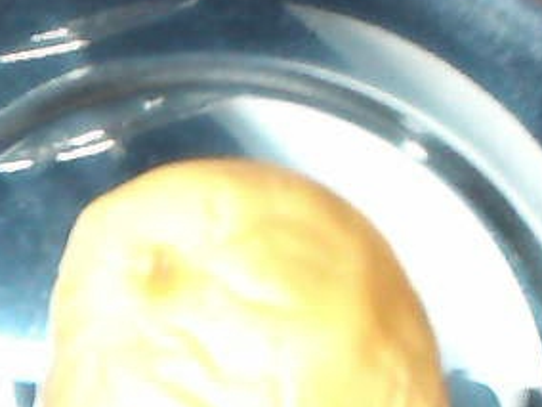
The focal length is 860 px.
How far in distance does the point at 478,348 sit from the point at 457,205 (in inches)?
0.94

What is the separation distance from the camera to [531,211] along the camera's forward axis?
0.140 metres

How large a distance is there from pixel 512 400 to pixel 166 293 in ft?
0.248

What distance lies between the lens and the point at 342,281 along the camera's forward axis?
95 millimetres

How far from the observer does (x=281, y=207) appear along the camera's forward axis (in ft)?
0.324

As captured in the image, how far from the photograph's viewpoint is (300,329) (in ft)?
0.295

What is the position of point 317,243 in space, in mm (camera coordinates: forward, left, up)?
(97, -5, -5)

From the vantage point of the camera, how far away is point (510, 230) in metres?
0.143

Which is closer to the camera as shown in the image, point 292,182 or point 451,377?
point 292,182

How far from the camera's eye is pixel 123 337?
0.300 feet

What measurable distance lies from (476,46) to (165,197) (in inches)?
2.30

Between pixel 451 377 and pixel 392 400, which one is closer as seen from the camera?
pixel 392 400

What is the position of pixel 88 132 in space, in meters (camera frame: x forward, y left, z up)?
(0.144, 0.031, 0.012)

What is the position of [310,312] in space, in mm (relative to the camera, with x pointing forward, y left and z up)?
(92, -4, -12)

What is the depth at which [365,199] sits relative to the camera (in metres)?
0.144

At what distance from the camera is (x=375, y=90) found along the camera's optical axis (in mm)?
140

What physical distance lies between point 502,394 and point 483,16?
0.200 feet

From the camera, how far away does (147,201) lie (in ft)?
0.325

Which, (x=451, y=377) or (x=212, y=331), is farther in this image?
(x=451, y=377)

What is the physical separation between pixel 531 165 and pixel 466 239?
0.016 metres
